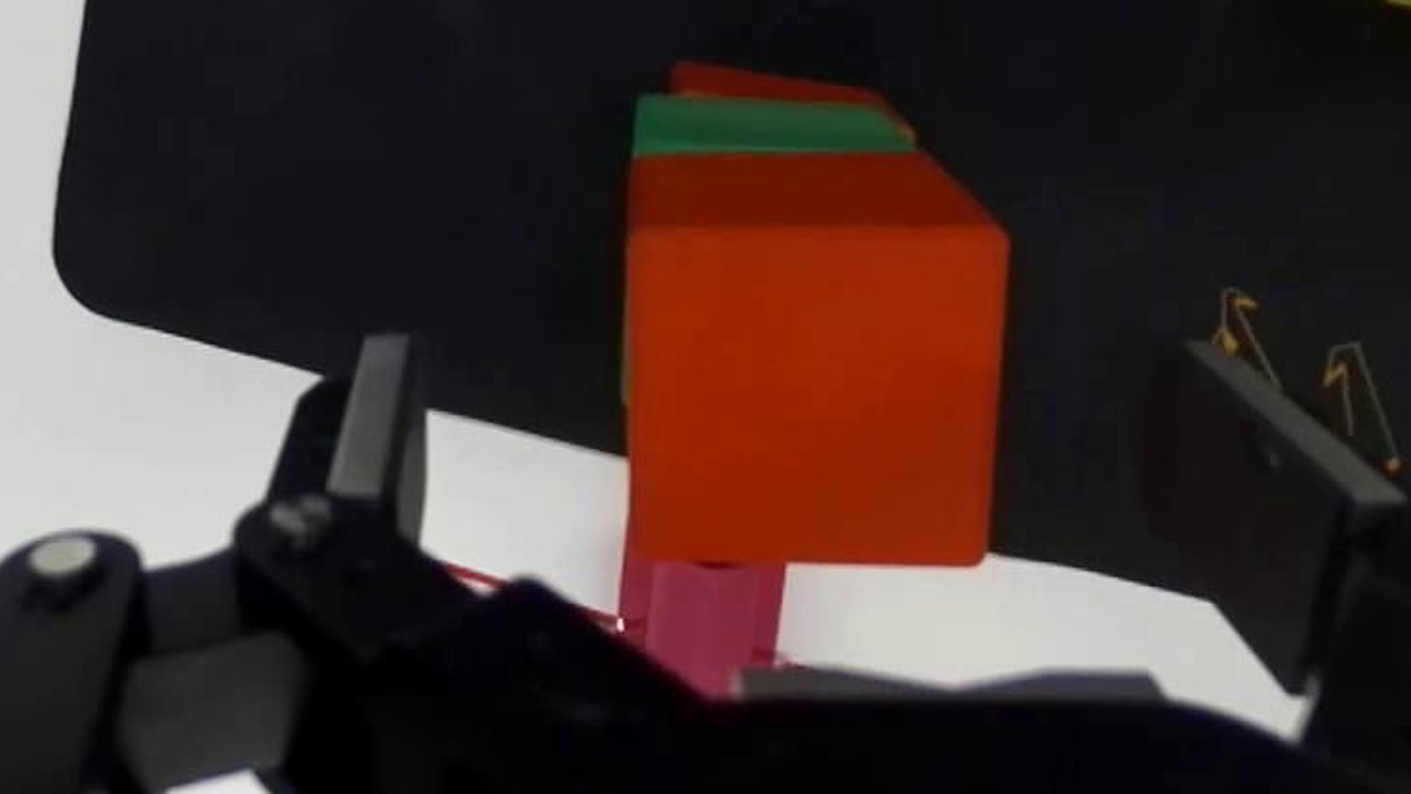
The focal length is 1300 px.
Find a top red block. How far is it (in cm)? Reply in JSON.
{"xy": [825, 377], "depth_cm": 17.7}
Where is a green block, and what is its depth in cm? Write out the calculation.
Pixel: (770, 124)
Endpoints: (632, 127), (893, 121)
Span in the image = √((893 - 632)² + (127 - 121)²) = 261 px
True span ≈ 4.9 cm
Distance = focal length × true span / span in the image = 1300 × 4.9 / 261 = 24.4 cm
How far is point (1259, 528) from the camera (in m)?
0.135
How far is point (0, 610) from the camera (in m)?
0.104
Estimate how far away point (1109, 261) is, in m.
0.321
